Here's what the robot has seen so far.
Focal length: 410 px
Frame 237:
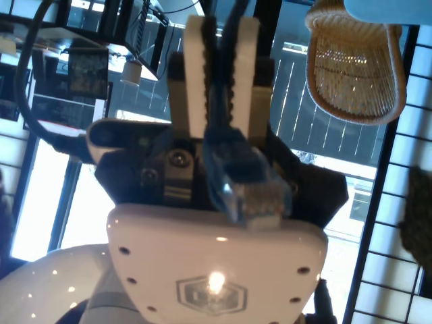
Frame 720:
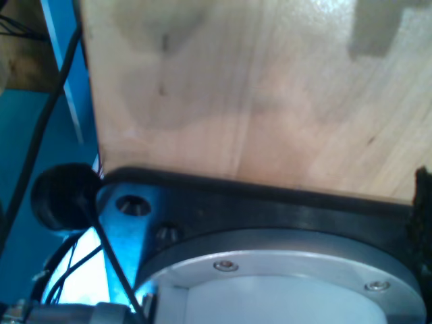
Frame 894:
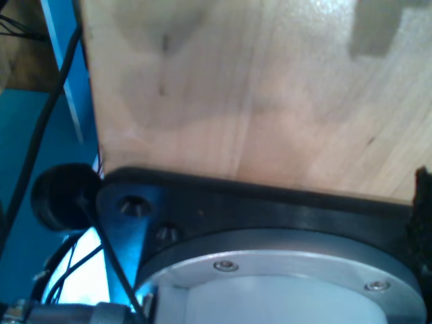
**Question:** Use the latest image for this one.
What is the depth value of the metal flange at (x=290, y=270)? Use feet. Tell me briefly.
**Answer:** About 0.5 ft from the camera.

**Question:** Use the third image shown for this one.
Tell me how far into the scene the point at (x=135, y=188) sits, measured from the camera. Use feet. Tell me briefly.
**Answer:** Close to 0.4 ft.

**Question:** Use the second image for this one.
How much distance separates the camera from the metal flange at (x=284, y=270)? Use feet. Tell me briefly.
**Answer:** 0.5 ft.

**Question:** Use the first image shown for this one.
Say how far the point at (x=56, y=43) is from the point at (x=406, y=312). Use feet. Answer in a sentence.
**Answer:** My estimate is 7.1 ft.

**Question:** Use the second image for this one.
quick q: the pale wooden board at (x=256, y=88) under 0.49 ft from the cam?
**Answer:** Yes.

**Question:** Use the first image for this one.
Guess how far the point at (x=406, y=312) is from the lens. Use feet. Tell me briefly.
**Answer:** Depth: 7.2 ft.

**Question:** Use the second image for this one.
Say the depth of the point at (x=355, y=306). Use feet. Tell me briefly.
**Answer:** Around 0.5 ft.

